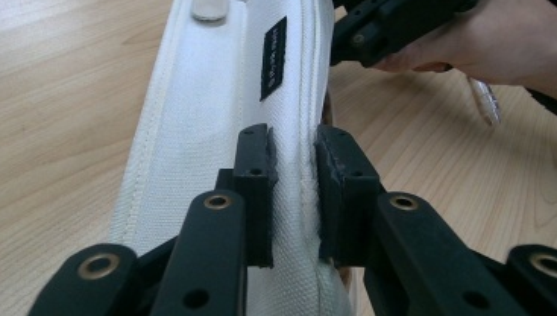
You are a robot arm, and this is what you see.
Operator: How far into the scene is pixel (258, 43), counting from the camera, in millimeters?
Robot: about 195mm
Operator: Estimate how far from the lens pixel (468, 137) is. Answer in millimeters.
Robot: about 261mm
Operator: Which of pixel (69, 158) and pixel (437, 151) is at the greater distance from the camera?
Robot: pixel (437, 151)
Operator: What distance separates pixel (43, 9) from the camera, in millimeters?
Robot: about 220mm
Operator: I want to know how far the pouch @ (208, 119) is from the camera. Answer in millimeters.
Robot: about 193mm
